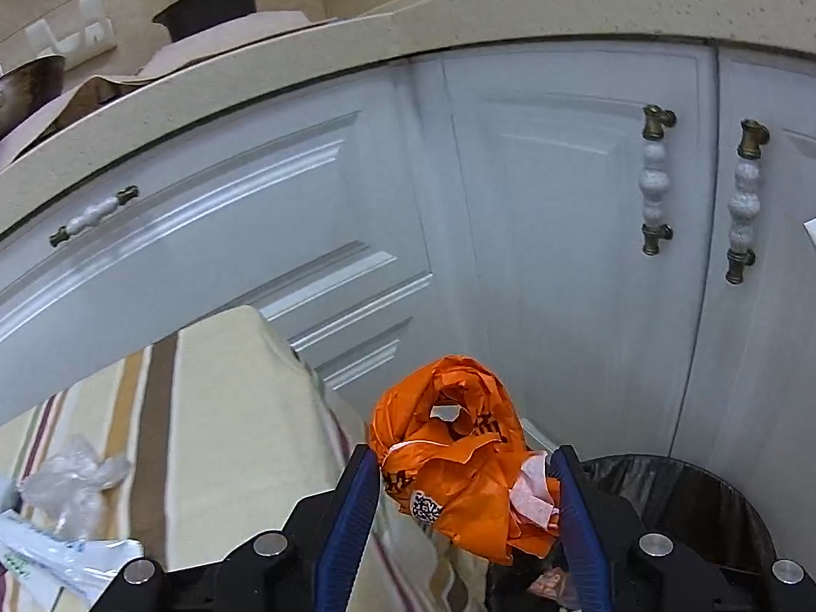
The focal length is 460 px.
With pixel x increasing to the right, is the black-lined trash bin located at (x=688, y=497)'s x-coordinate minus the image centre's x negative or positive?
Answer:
positive
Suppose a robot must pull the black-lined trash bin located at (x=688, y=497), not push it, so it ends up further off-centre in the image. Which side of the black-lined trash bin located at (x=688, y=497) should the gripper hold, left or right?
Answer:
right
